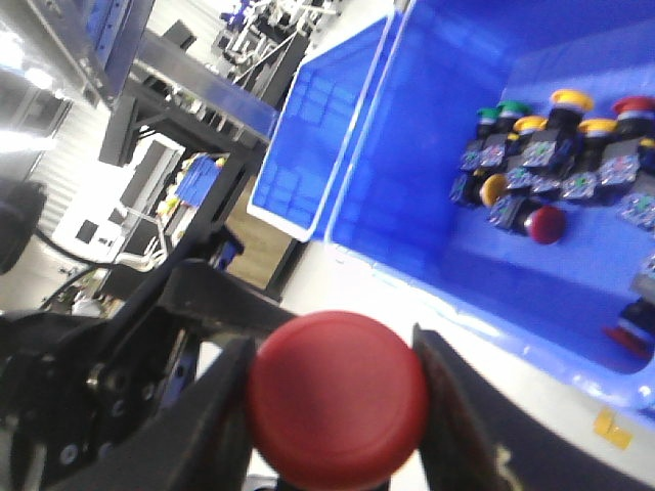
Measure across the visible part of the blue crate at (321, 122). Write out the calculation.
True size ≈ 32.5 cm
Opposite edges: (282, 230), (352, 36)
Size in the image = √((352 − 282)² + (230 − 36)²) = 206 px
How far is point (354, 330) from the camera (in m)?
0.10
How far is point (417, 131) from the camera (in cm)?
61.9
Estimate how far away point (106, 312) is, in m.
0.20
